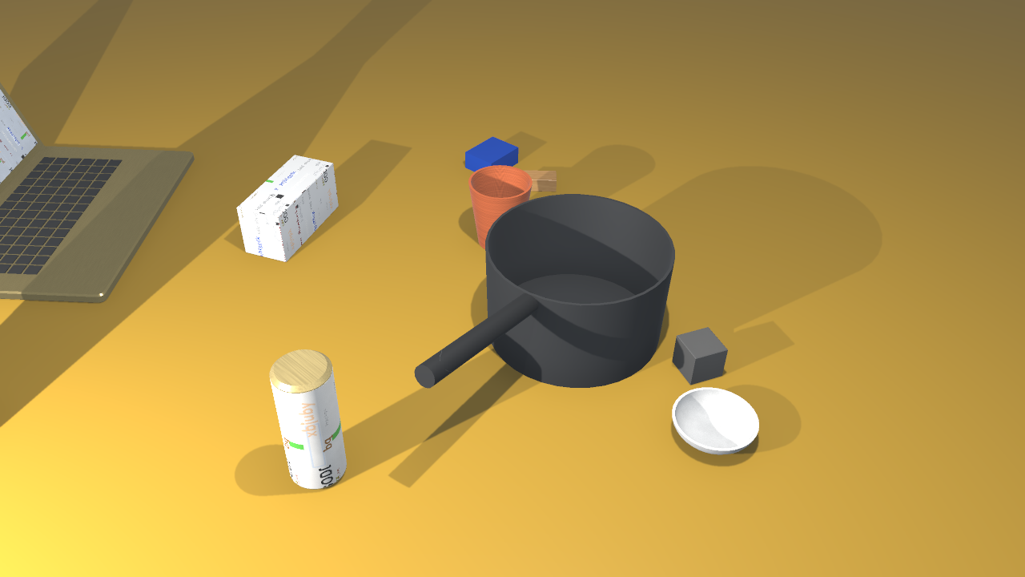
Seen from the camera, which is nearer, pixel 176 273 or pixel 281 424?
pixel 281 424

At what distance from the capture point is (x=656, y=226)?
982 millimetres

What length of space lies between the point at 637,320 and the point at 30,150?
90.9 centimetres

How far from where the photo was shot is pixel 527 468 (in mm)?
855

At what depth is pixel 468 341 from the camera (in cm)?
79.4

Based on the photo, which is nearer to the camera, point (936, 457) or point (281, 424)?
point (281, 424)

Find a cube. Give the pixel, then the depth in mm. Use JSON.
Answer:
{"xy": [699, 356], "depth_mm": 925}

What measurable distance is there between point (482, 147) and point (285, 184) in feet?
0.987

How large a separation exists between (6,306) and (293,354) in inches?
18.33

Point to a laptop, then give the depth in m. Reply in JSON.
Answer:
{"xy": [74, 211], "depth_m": 1.158}

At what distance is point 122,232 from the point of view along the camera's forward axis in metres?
1.124

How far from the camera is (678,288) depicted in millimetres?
1076

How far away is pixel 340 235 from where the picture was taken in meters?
1.149

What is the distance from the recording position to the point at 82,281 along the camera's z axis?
104.6 centimetres

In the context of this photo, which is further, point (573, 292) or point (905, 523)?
point (573, 292)

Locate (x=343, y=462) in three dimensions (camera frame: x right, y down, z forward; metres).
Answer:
(-0.157, 0.162, 0.835)

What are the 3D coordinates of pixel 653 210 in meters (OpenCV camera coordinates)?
(0.191, -0.105, 1.207)

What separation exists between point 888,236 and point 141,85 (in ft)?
3.846

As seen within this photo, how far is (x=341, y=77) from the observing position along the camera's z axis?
1.507 metres
